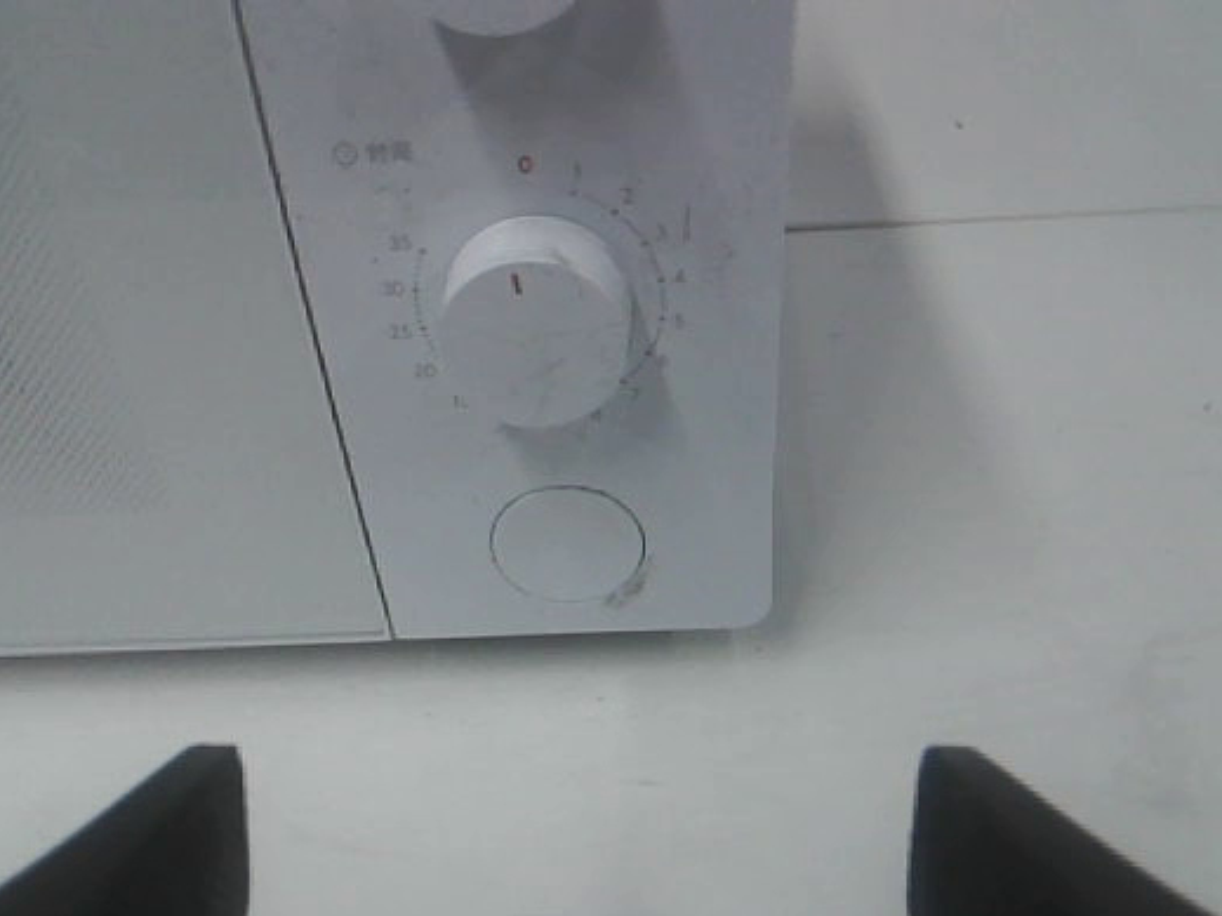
### How far into the scene is the button near <566, 545>, counting from the camera?
roughly 268 mm

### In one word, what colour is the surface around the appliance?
White

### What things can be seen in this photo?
A white microwave with dials and a round button is on a pale surface, with two dark gripper fingers at the bottom edge.

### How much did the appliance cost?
I can't tell its price from the photo.

